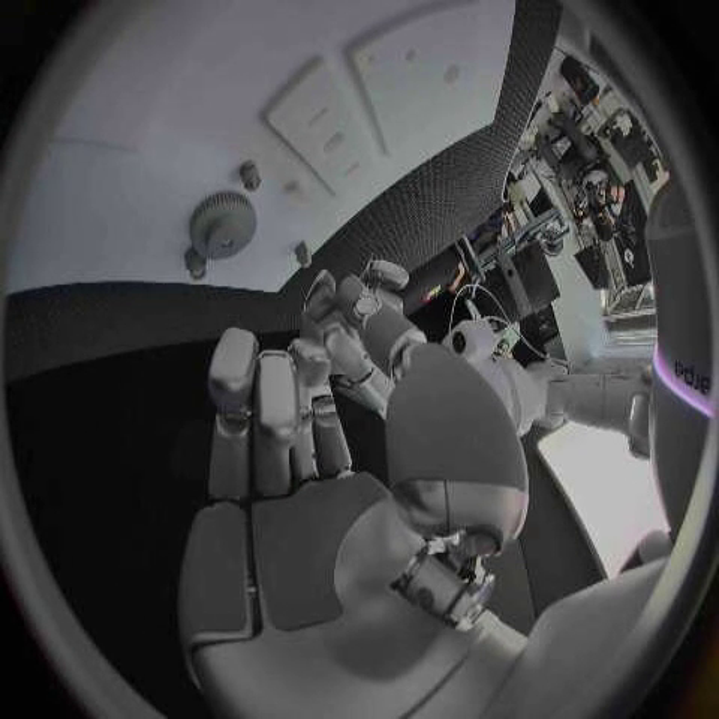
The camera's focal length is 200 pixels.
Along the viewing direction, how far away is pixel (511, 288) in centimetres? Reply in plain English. I'd say 93.7 cm.
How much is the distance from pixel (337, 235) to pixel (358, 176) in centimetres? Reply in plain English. 10.0 cm or so.
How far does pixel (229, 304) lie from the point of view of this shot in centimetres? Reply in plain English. Somewhere near 26.8 cm.
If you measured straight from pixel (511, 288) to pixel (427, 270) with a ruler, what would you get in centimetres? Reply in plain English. approx 52.2 cm
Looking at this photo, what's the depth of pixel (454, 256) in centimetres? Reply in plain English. About 111.1 cm from the camera.
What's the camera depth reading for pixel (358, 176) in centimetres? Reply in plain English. Estimated at 18.1 cm.
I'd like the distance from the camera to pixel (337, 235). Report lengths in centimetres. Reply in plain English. It's roughly 27.6 cm from the lens.
